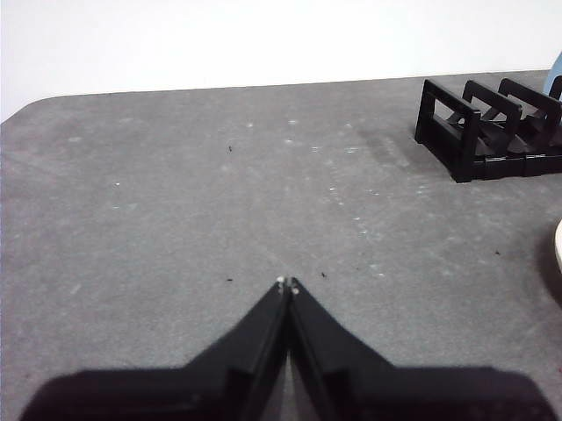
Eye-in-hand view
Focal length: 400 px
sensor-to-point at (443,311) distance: 27.6cm
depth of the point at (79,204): 39.6cm
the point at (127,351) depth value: 25.2cm
